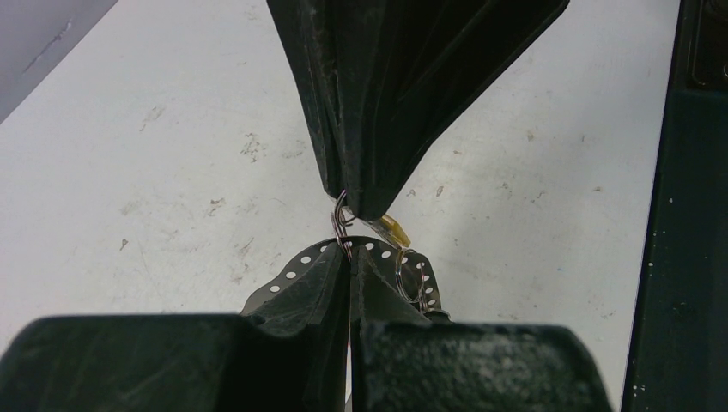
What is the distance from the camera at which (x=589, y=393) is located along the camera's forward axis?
29 mm

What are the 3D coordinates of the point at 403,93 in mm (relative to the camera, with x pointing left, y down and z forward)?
(-9, -26, 84)

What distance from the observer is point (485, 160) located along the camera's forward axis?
0.326 metres

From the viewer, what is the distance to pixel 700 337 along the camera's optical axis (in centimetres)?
24.1

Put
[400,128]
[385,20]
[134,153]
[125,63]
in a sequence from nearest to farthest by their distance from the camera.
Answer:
[385,20] → [400,128] → [134,153] → [125,63]

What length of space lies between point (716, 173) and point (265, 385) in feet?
1.237

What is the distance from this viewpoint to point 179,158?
0.387m

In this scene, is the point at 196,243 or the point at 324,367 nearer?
the point at 324,367

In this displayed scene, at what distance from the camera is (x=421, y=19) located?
0.074 meters

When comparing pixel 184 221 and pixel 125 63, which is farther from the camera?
pixel 125 63

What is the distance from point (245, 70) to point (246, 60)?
1.7cm

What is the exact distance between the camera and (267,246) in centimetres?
32.5

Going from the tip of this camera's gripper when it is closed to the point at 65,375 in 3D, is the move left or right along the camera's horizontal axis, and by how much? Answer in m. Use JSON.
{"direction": "left", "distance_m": 0.019}

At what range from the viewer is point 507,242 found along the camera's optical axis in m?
0.291

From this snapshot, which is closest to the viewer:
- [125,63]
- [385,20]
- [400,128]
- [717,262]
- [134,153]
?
[385,20]

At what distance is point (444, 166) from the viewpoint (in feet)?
1.082

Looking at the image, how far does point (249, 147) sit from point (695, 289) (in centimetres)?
38.6

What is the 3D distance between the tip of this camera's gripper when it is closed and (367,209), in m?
0.050

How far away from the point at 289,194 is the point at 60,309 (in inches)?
9.11

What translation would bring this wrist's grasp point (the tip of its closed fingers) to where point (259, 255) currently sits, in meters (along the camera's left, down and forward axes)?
(0.084, 0.022, 0.173)

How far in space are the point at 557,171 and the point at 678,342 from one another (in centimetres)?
14.5

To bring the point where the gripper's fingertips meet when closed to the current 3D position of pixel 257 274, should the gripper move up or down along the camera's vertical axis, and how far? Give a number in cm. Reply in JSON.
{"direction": "down", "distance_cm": 3.7}

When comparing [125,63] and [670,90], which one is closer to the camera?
[670,90]

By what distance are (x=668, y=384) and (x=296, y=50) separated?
29.7cm

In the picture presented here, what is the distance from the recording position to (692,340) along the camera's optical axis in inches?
9.50

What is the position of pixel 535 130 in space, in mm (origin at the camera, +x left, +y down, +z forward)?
(-155, -71, 330)

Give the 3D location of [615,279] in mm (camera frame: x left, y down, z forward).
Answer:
(-183, 50, 266)
